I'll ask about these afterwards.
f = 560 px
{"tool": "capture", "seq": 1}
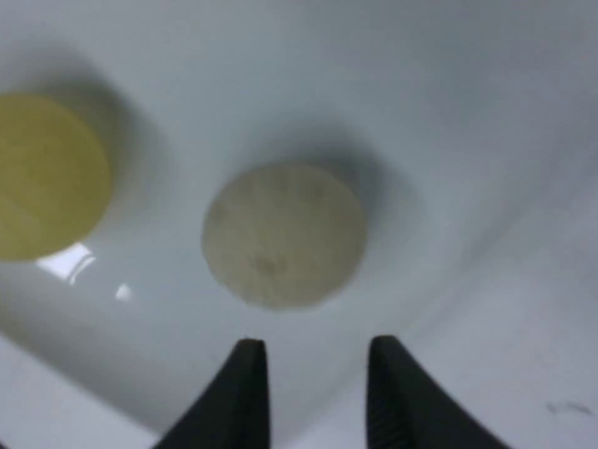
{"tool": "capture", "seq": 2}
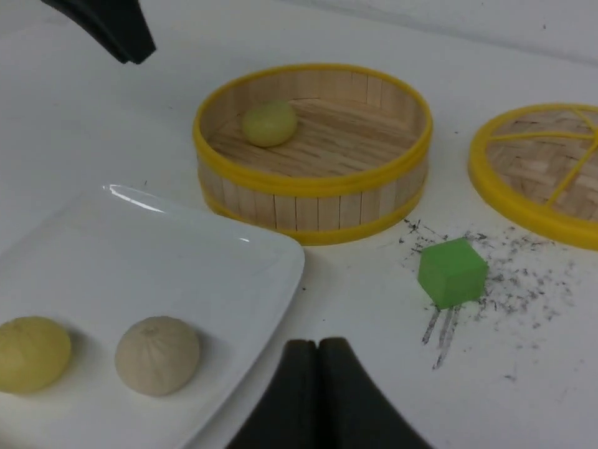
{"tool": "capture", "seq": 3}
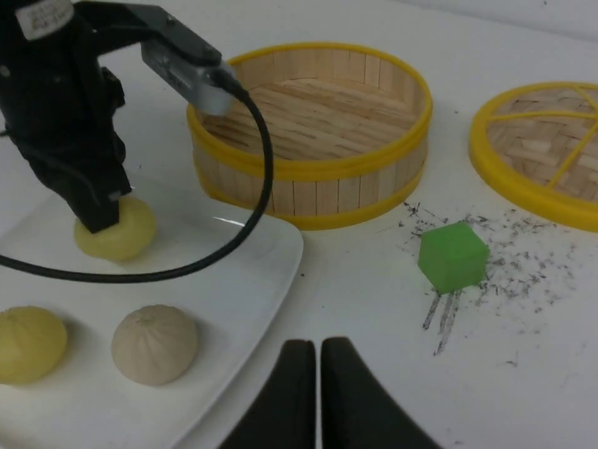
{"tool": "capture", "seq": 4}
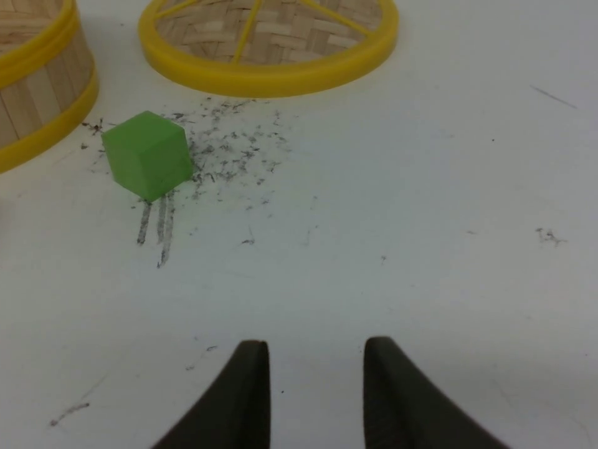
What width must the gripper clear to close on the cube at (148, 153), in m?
0.051 m

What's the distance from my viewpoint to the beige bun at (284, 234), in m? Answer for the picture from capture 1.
0.186 m

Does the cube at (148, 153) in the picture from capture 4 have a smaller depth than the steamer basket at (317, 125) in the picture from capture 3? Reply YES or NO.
YES

